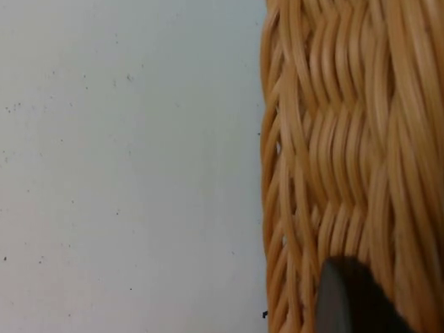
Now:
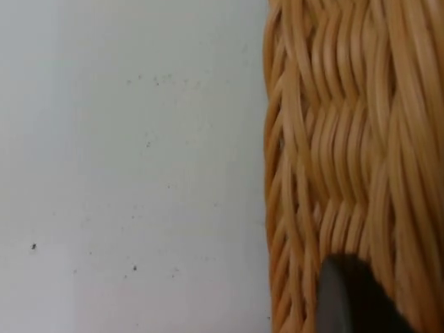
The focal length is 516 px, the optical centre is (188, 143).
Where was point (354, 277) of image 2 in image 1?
on the gripper
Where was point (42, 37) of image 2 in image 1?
out of view
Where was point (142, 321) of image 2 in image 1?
[15, 299]
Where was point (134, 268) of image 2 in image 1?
[3, 256]
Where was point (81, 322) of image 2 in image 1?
out of view
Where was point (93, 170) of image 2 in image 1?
out of view
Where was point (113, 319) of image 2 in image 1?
out of view
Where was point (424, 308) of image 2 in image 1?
on the gripper
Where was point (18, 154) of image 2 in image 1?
out of view
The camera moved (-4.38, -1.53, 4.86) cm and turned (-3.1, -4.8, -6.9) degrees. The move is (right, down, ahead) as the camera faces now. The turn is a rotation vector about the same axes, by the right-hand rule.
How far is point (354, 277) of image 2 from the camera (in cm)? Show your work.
In image 1: it moves with the camera, so can't triangulate
Estimated depth ≈ 10.3 cm
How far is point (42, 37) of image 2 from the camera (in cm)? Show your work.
In image 1: out of view, so can't triangulate
Estimated depth ≈ 15.4 cm
